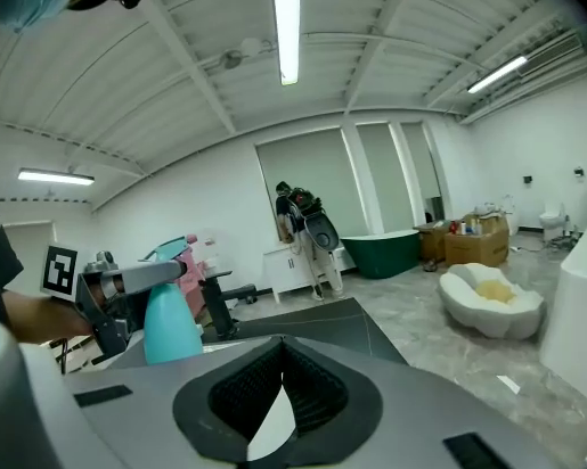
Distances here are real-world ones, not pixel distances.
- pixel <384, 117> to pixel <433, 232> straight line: 2.28 meters
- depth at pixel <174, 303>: 0.19 meters
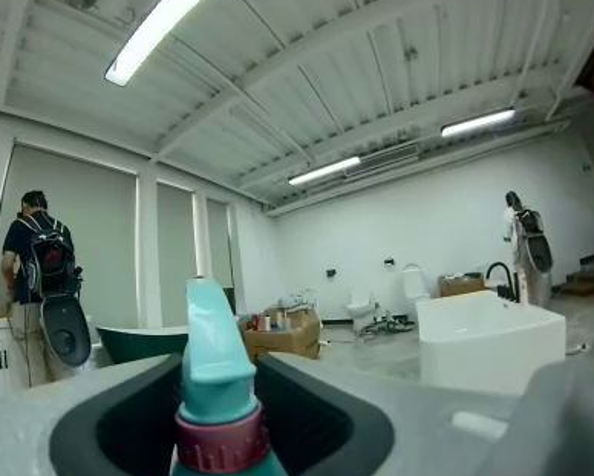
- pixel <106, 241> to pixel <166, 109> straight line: 1.67 meters
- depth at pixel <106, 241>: 1.98 meters
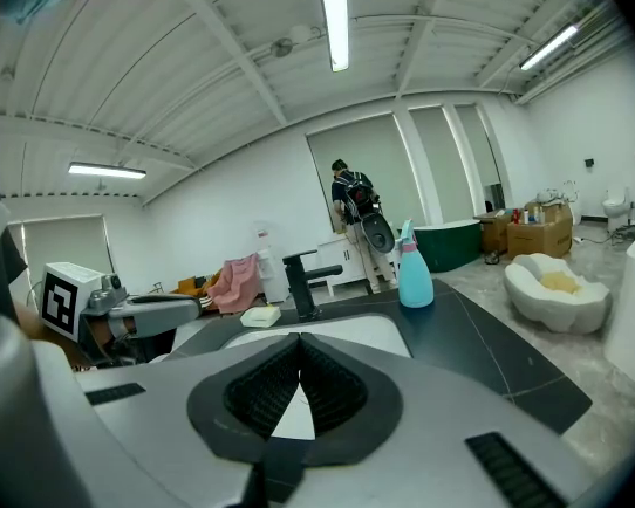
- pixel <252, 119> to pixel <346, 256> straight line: 2.51 meters
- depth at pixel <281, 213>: 2.81 meters
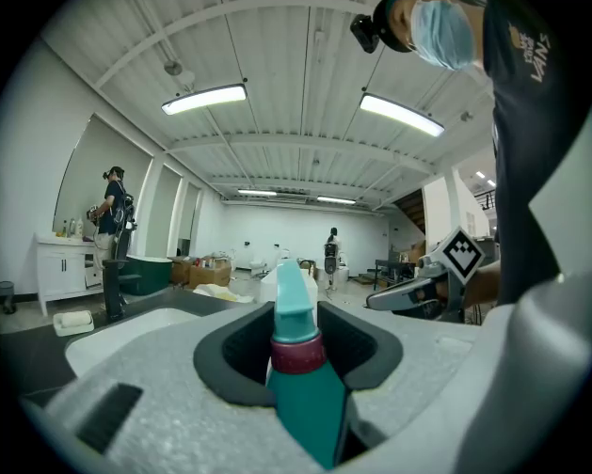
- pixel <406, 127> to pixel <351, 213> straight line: 3.70 meters
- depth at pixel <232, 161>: 2.96 meters
